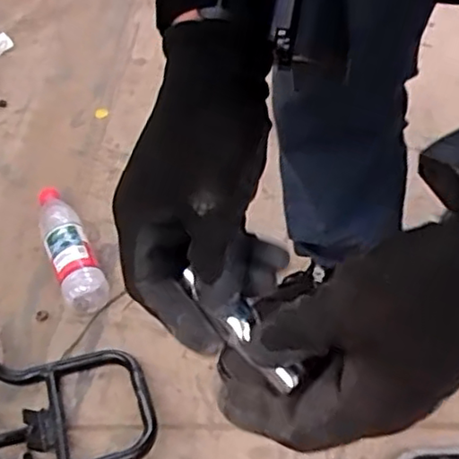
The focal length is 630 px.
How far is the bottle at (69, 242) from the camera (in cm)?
92.9
